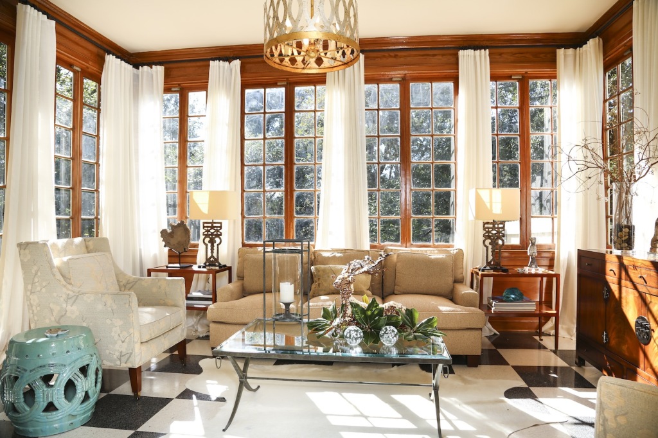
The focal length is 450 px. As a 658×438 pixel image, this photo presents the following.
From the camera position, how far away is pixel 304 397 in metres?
2.89

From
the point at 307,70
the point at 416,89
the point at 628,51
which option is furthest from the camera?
the point at 416,89

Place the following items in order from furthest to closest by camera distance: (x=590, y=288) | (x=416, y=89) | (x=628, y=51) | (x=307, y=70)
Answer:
1. (x=416, y=89)
2. (x=628, y=51)
3. (x=590, y=288)
4. (x=307, y=70)

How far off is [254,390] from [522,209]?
3.36 metres

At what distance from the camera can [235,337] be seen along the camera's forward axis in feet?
8.58

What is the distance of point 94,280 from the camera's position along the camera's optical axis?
3201 mm

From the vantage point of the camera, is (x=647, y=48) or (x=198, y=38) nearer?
(x=647, y=48)

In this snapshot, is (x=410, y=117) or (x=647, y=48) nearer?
(x=647, y=48)

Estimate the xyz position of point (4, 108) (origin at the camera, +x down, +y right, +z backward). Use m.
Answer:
(-0.93, -2.74, -3.77)

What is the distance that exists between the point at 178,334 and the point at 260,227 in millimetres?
1853

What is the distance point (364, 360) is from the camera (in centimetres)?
231

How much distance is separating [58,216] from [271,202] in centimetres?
211

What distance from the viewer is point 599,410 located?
1610mm

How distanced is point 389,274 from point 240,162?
81.6 inches

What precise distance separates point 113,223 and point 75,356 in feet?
8.16

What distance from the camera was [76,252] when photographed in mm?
3342

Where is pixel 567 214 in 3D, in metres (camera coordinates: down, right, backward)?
(-0.05, 2.38, -4.46)

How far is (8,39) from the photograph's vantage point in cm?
381

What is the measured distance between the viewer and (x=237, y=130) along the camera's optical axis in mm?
4934

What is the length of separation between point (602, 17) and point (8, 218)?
5.49 metres

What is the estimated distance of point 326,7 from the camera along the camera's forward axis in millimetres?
4199

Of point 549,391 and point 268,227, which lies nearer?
point 549,391

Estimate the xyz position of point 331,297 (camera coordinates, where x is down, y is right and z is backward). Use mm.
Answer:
(672, 25, -3822)
